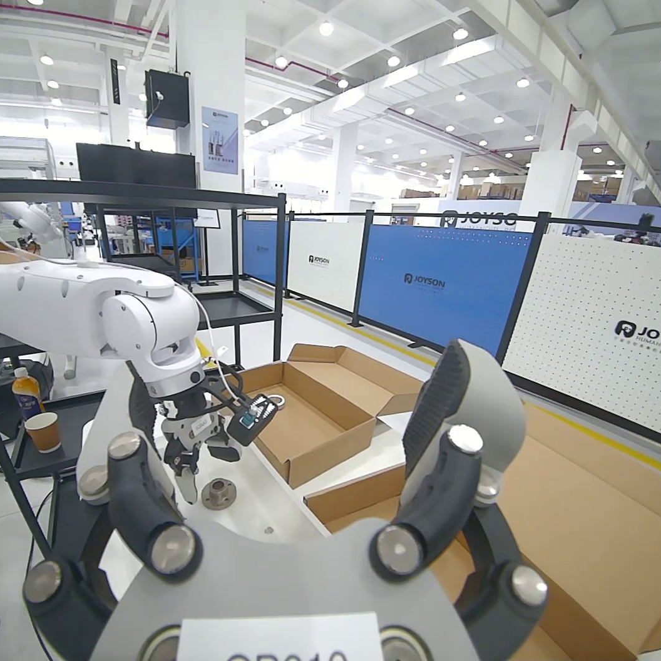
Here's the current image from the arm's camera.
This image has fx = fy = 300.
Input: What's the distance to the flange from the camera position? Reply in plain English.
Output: The range from the camera to the flange is 43.7 cm.
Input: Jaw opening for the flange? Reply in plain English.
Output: Measured across, the flange comes to 5.2 cm.
